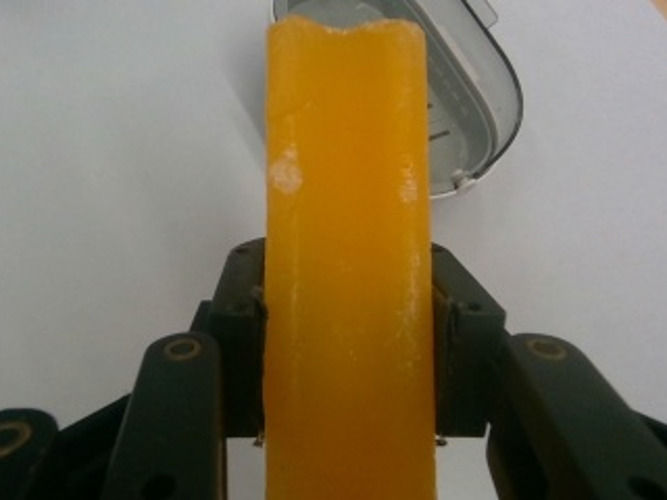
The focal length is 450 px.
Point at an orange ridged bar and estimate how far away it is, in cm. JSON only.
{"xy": [349, 344], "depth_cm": 7.9}
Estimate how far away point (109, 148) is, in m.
0.235
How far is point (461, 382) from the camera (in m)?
0.077
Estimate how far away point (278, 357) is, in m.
0.080
